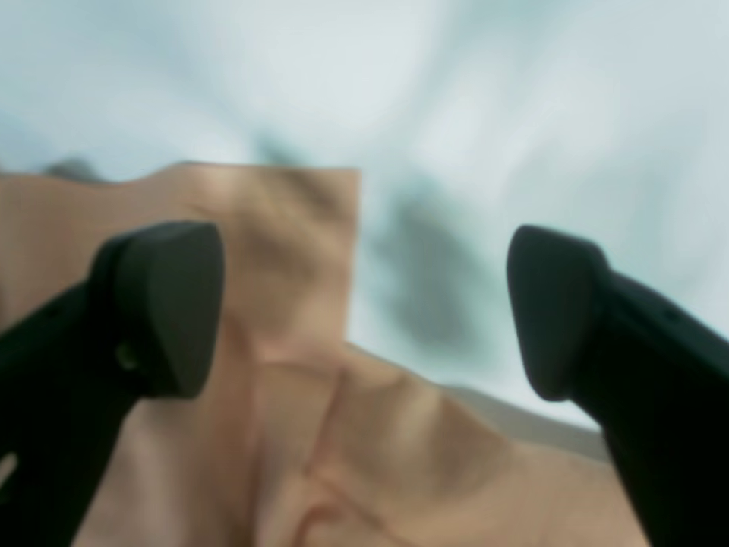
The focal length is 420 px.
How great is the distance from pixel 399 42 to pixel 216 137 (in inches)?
3.53

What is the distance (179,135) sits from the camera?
0.184m

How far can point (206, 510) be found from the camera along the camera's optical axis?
0.181m

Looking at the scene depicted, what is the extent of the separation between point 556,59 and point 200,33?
15.6 cm

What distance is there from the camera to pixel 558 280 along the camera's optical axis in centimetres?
8.1

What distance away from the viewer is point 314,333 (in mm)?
182

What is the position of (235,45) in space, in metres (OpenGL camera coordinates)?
(-0.057, 0.100, -0.183)

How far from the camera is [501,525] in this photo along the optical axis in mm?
172

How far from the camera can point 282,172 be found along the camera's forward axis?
0.181 metres

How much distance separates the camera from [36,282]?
17.6 cm

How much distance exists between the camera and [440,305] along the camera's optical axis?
0.176 meters

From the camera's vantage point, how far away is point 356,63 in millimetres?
181

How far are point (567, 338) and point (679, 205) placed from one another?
13.5 centimetres

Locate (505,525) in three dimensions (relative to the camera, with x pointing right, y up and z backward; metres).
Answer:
(0.058, -0.104, -0.172)

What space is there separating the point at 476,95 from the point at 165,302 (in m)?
0.157

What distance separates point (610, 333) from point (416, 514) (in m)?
0.140

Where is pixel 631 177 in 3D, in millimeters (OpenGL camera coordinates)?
(110, 40, -172)

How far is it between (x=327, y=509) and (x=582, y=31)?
234 millimetres
